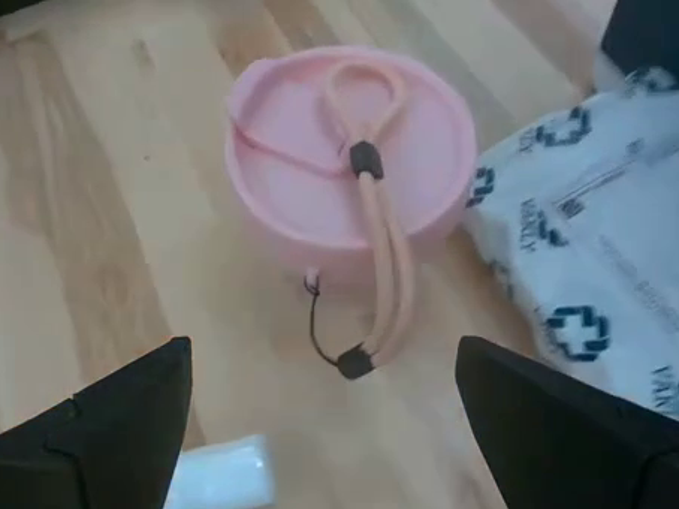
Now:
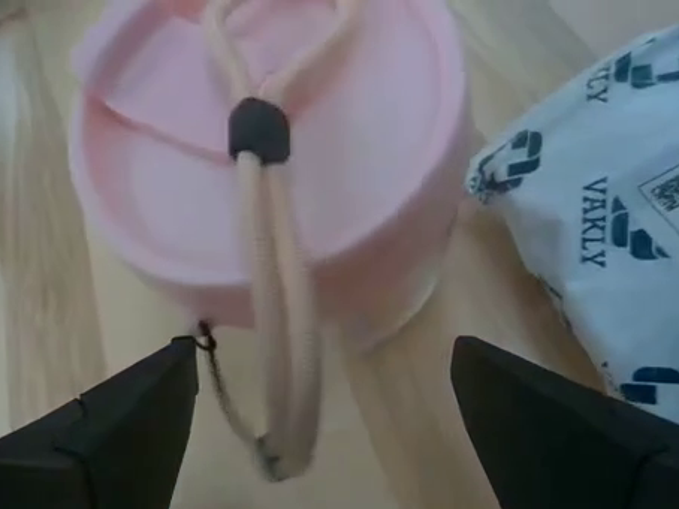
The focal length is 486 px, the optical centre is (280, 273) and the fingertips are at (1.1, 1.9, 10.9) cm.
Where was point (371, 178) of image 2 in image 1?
[432, 191]
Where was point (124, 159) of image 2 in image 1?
[260, 171]
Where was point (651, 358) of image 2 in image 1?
[563, 302]
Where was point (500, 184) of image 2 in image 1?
[471, 200]
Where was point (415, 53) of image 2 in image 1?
[444, 120]
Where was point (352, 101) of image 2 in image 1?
[412, 146]
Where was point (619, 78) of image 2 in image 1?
[538, 139]
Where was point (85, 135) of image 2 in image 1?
[237, 154]
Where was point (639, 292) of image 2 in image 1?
[554, 265]
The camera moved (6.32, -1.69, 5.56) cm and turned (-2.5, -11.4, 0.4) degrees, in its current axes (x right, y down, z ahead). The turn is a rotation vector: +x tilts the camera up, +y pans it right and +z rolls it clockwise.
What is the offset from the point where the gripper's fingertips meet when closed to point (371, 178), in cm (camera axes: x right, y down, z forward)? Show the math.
Match in image 1: (432, 191)
Lens distortion: small
Corrected for the turn = (432, 191) rotated by (2.5, 11.4, -0.4) degrees = (548, 159)
Parallax in x = 548 - 371 = 177 px
Pixels from centre = 548 - 280 = 268 px
Depth = (focal length · move right - pixels from centre · move ahead) / parallax = (486 · 6.32 - 268 · 5.56) / 177 = (3071.52 - 1490.08) / 177 = 1581.44 / 177 = 8.9 cm
Right of the camera = (x - centre x) · depth / focal length = (371 - 280) · 8.9 / 486 = 1.7 cm
Down from the camera = (y - centre y) · depth / focal length = (178 - 273) · 8.9 / 486 = -1.7 cm
Offset = (right, down, depth) - fingertips = (1.7, -1.7, 8.9) - (1.1, 1.9, 10.9) = (0.6, -3.6, -2.0) cm
Between the fingers? no
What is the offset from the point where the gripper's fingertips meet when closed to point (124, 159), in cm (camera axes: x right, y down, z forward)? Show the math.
Match in image 1: (260, 171)
Lens distortion: small
Corrected for the turn = (260, 171) rotated by (2.5, 11.4, -0.4) degrees = (357, 147)
Parallax in x = 357 - 124 = 233 px
Pixels from centre = 357 - 280 = 77 px
Depth = (focal length · move right - pixels from centre · move ahead) / parallax = (486 · 6.32 - 77 · 5.56) / 233 = (3071.52 - 428.12) / 233 = 2643.4 / 233 = 11.3 cm
Right of the camera = (x - centre x) · depth / focal length = (124 - 280) · 11.3 / 486 = -3.6 cm
Down from the camera = (y - centre y) · depth / focal length = (159 - 273) · 11.3 / 486 = -2.7 cm
Offset = (right, down, depth) - fingertips = (-3.6, -2.7, 11.3) - (1.1, 1.9, 10.9) = (-4.7, -4.6, 0.4) cm
Between the fingers? no
